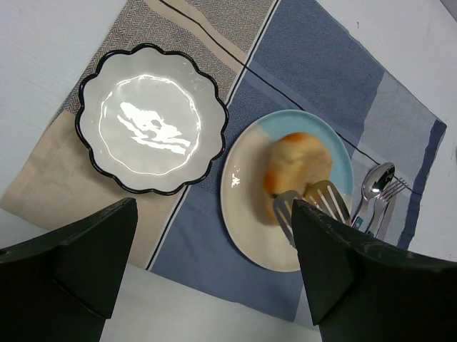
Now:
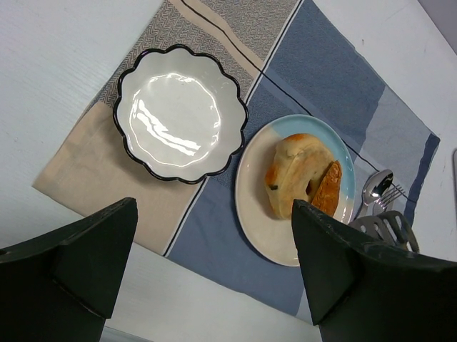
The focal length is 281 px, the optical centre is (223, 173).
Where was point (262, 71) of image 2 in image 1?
[245, 65]
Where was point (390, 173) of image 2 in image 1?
[392, 166]
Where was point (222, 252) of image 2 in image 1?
[210, 261]
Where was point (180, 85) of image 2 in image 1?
[154, 87]
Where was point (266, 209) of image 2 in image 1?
[258, 214]
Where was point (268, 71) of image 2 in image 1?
[252, 64]
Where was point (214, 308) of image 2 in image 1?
[204, 319]
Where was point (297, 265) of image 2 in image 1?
[292, 269]
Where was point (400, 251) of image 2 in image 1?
on the gripper
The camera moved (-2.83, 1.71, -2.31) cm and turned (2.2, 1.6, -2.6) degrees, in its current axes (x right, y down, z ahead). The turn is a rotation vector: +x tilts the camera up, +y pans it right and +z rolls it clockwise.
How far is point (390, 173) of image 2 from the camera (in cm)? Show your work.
Match in image 1: (392, 166)
Lens distortion: small
Without the rotation = (392, 166) rotated by (-2.2, -1.6, 2.6) degrees = (381, 184)
Shift in y = 184 − 173 = 11 px
Pixels from centre = 184 − 173 = 11 px
Depth = (focal length × move down − pixels from centre × move ahead) ÷ shift = (281 × 1.71 − 11 × (-2.31)) ÷ 11 = (480.51 − (-25.41)) ÷ 11 = 505.92 ÷ 11 = 46.0 cm
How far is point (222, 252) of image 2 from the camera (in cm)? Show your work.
Match in image 1: (210, 261)
Lens distortion: small
Without the rotation = (210, 261) rotated by (-2.2, -1.6, 2.6) degrees = (198, 272)
Shift in x = 198 − 222 = -24 px
Pixels from centre = 198 − 223 = -25 px
Depth = (focal length × move right − pixels from centre × move ahead) ÷ shift = (281 × (-2.83) − (-25) × (-2.31)) ÷ (-24) = (-795.23 − 57.75) ÷ (-24) = -852.98 ÷ (-24) = 35.5 cm
